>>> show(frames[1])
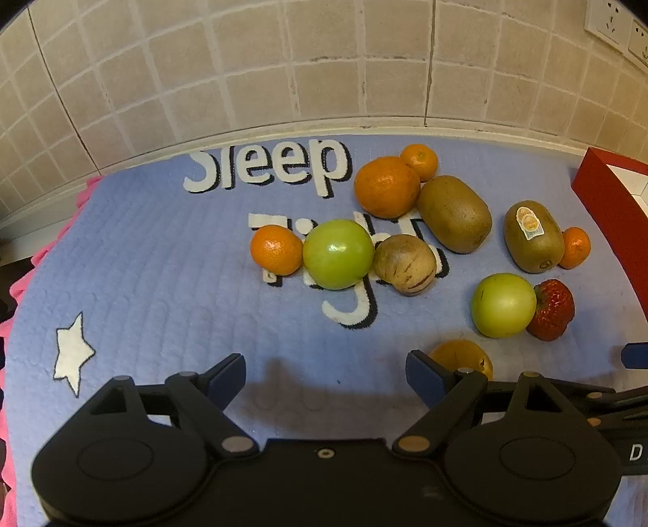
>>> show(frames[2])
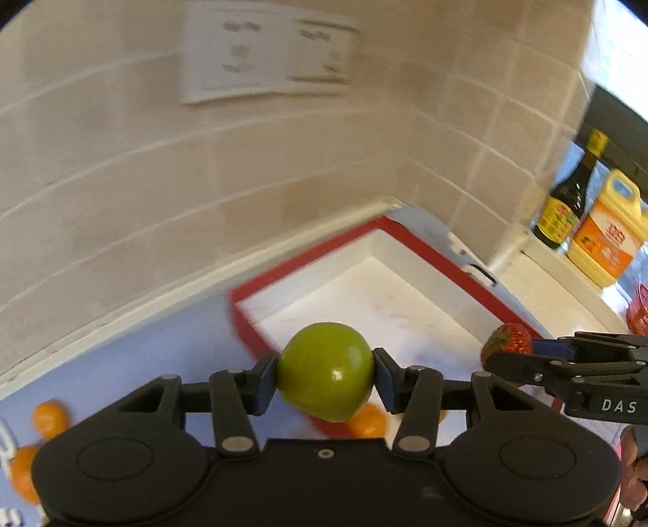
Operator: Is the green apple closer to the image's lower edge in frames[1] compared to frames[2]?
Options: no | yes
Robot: no
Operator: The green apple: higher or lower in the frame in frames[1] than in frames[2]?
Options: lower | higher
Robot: higher
